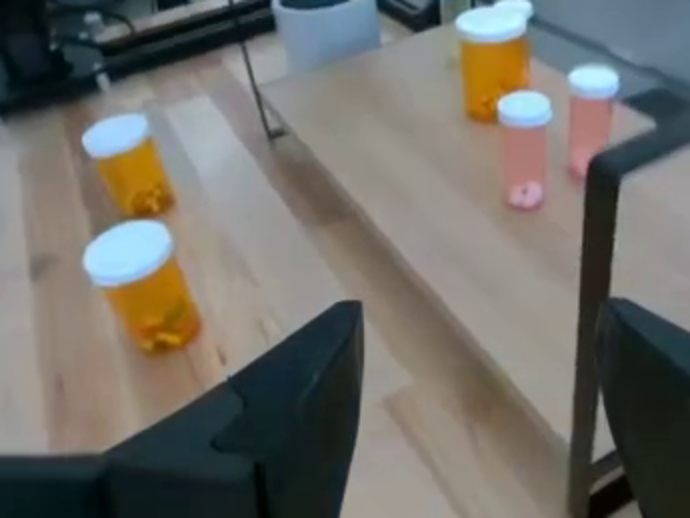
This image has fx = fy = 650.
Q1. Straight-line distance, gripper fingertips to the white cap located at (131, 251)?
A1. 28.5 cm.

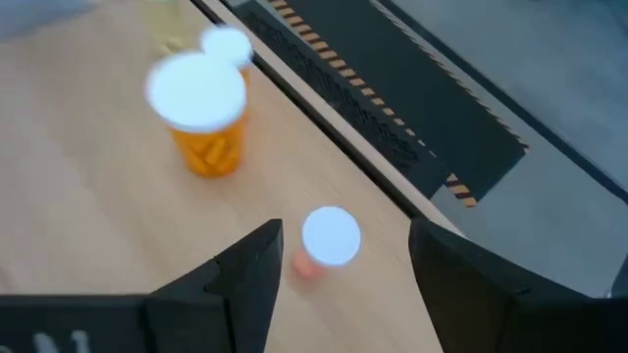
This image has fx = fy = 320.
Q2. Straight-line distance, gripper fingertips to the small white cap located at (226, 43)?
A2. 12.6 cm.

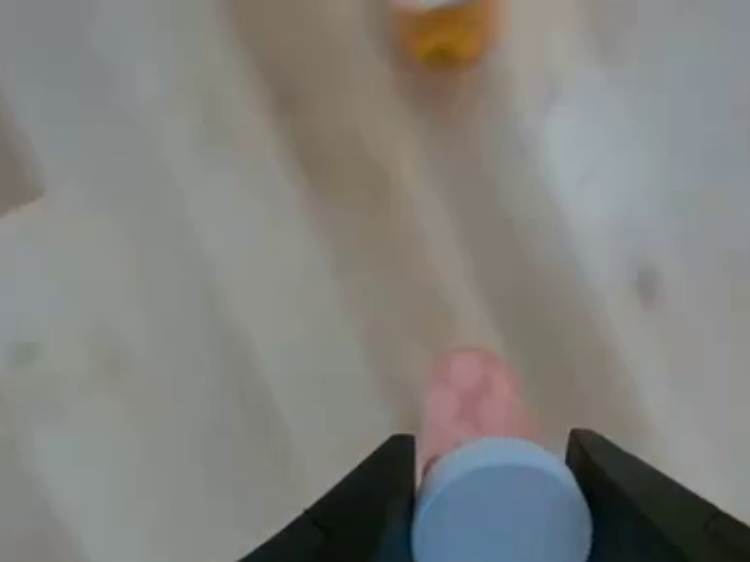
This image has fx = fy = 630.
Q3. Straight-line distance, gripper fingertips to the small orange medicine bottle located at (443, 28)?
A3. 16.8 cm.

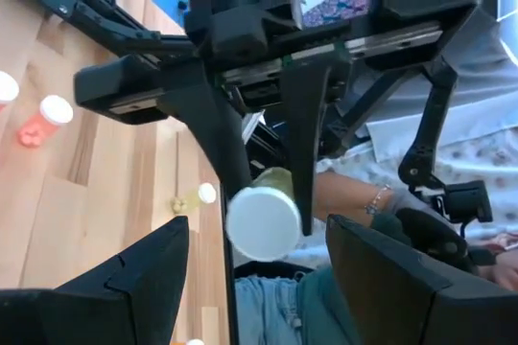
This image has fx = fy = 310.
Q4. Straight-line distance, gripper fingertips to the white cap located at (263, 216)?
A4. 0.5 cm.

